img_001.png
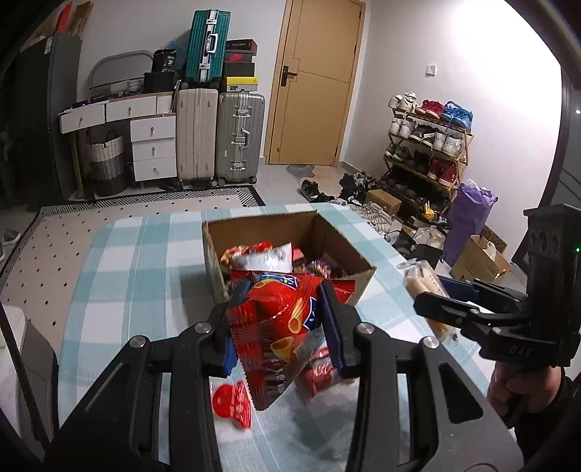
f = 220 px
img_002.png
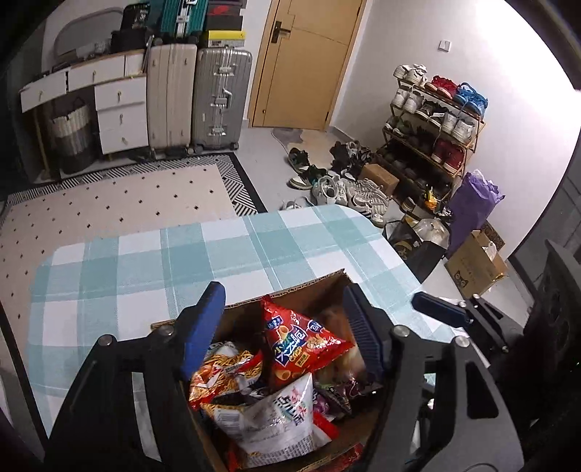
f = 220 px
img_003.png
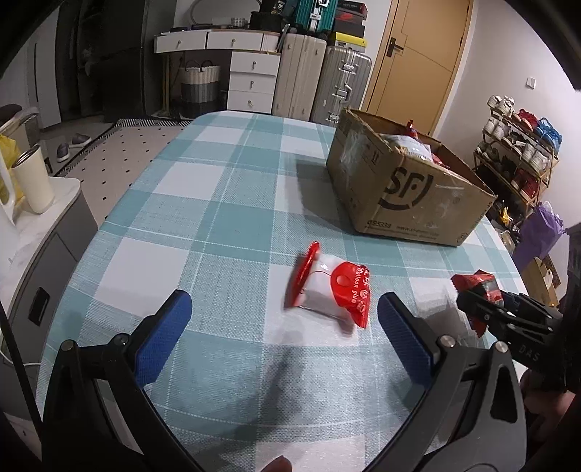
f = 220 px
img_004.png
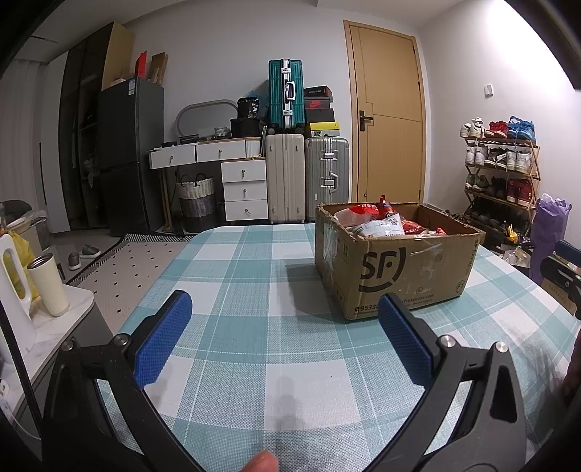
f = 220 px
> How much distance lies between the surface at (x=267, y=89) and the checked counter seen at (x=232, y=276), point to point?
Looks like 2.289 metres.
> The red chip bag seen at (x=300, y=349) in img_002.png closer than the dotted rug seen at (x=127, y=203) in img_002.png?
yes
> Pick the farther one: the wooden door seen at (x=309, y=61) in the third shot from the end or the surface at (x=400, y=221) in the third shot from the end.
Farther: the wooden door seen at (x=309, y=61) in the third shot from the end
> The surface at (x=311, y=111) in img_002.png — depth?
Roughly 2.493 metres.
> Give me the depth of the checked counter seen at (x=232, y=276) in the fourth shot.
It's 0.410 metres away.
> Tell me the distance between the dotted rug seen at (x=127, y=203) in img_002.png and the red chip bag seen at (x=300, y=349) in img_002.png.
Straight line: 1.452 metres.
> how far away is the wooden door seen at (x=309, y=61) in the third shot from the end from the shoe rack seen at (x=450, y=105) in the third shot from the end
Looks like 1.578 metres.
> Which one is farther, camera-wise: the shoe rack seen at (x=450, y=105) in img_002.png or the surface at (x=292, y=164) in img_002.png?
The surface at (x=292, y=164) in img_002.png sits farther back.
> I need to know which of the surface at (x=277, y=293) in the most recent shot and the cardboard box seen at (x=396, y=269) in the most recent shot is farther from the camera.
My answer is the surface at (x=277, y=293) in the most recent shot.
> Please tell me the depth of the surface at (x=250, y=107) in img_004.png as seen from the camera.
The depth is 1.921 metres.
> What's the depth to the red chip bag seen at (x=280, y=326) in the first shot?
I'd estimate 0.089 metres.
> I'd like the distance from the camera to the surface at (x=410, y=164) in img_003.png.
Roughly 0.210 metres from the viewpoint.
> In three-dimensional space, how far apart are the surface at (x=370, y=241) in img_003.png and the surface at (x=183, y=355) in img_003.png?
It comes to 0.260 metres.
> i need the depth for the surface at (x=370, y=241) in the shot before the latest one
That's 0.289 metres.
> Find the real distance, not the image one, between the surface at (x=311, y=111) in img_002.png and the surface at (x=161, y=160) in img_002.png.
It's about 1.845 metres.
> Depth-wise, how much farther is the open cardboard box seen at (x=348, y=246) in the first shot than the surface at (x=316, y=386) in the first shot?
It's 0.137 metres deeper.
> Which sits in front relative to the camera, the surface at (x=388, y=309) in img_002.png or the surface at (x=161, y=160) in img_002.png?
The surface at (x=388, y=309) in img_002.png is nearer the lens.
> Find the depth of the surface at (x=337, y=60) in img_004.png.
Looks like 2.012 metres.
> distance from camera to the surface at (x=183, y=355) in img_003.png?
The surface at (x=183, y=355) in img_003.png sits about 0.151 metres away.
